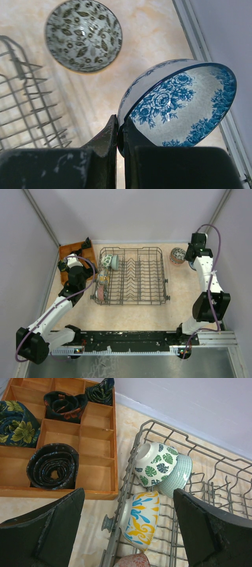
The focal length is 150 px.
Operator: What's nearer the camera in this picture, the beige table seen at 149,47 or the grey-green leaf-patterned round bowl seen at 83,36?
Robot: the grey-green leaf-patterned round bowl
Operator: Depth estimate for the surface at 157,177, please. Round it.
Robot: 3 centimetres
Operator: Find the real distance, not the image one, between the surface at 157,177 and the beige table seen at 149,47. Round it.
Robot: 33 centimetres
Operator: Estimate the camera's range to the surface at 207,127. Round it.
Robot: 17 centimetres
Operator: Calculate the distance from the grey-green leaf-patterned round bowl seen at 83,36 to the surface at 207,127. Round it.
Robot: 25 centimetres
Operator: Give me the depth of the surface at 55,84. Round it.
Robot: 34 centimetres
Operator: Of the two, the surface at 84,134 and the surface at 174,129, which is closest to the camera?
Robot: the surface at 174,129
